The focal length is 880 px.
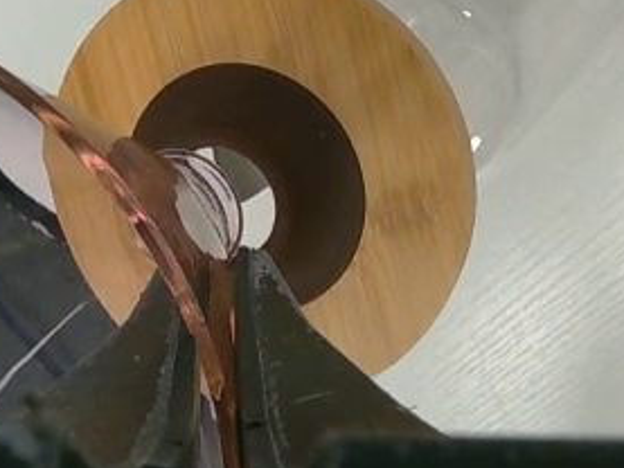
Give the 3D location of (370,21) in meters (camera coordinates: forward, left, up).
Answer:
(0.210, -0.014, 0.051)

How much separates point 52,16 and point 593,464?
408 mm

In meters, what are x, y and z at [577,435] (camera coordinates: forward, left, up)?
(0.376, -0.107, -0.081)

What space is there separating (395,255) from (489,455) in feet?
0.633

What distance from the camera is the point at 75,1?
0.397 m

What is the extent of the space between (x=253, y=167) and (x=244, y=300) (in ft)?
0.350

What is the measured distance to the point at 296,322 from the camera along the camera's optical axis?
10.7 cm

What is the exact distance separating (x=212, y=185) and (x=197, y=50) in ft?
0.131

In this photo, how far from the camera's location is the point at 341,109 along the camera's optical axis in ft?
0.718

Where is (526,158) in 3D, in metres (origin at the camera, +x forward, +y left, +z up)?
(0.350, -0.082, 0.030)

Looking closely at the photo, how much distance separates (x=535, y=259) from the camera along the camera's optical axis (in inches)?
14.19

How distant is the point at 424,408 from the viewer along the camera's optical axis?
0.398 meters

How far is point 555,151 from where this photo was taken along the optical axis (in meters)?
0.345

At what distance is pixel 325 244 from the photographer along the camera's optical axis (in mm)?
228

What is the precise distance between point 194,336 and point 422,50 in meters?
0.132

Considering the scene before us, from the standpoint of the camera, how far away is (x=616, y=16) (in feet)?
1.059

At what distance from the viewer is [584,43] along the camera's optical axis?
0.329 metres
